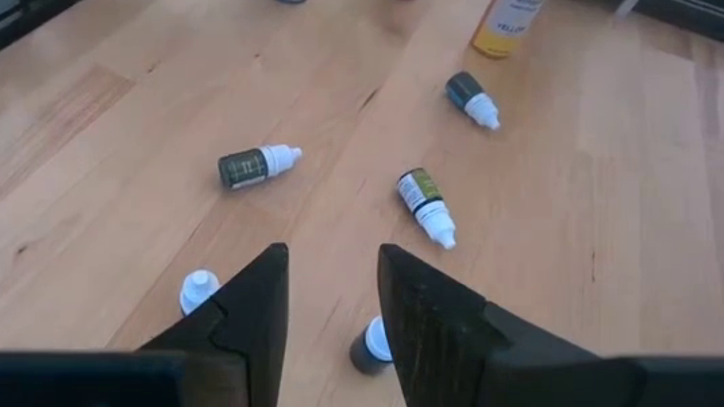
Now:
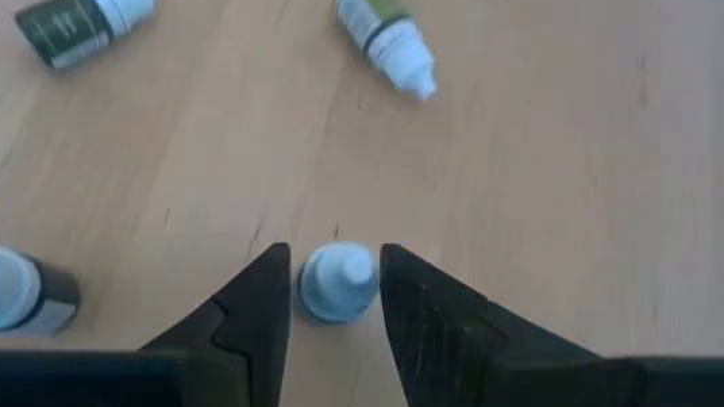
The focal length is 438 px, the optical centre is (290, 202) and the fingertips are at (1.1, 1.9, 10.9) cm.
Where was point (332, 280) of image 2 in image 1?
[377, 340]
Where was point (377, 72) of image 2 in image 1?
[419, 227]
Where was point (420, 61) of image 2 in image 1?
[447, 226]
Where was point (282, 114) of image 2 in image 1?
[358, 240]
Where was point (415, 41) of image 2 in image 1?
[444, 214]
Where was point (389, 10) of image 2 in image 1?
[431, 193]
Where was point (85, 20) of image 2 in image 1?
[257, 167]
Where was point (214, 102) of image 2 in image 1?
[318, 225]
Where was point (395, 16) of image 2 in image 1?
[433, 197]
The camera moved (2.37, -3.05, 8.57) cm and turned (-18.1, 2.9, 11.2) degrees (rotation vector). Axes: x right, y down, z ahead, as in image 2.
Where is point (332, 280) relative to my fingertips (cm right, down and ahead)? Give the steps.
Match in image 1: (377, 340)
Lens distortion: small
With the camera's turn undone = (377, 340) rotated by (18.1, -2.9, -11.2) degrees = (362, 181)
Shift in y = 181 − 280 = -99 px
Pixels from centre = 181 − 202 = -21 px
Depth = (focal length × move down − pixels from centre × move ahead) ÷ shift = (438 × (-3.05) − (-21) × 8.57) ÷ (-99) = (-1335.9 − (-179.97)) ÷ (-99) = -1155.93 ÷ (-99) = 11.7 cm
Right of the camera = (x − centre x) × depth ÷ focal length = (332 − 290) × 11.7 ÷ 438 = 1.1 cm
Down from the camera = (y − centre y) × depth ÷ focal length = (280 − 202) × 11.7 ÷ 438 = 2.1 cm
From the fingertips = (right, down, depth) − fingertips = (1.1, 2.1, 11.7) − (1.1, 1.9, 10.9) = (0.0, 0.2, 0.8) cm
Between the fingers? maybe
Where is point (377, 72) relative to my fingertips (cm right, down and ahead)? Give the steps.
Match in image 1: (419, 227)
Lens distortion: small
With the camera's turn undone = (419, 227) rotated by (18.1, -2.9, -11.2) degrees = (389, 63)
Shift in x = 389 − 377 = 12 px
Pixels from centre = 389 − 290 = 99 px
Depth = (focal length × move right − pixels from centre × move ahead) ÷ shift = (438 × 2.37 − 99 × 8.57) ÷ 12 = (1038.06 − 848.43) ÷ 12 = 189.63 ÷ 12 = 15.8 cm
Right of the camera = (x − centre x) × depth ÷ focal length = (377 − 290) × 15.8 ÷ 438 = 3.1 cm
Down from the camera = (y − centre y) × depth ÷ focal length = (72 − 202) × 15.8 ÷ 438 = -4.7 cm
From the fingertips = (right, down, depth) − fingertips = (3.1, -4.7, 15.8) − (1.1, 1.9, 10.9) = (2.0, -6.6, 4.9) cm
Between the fingers? no
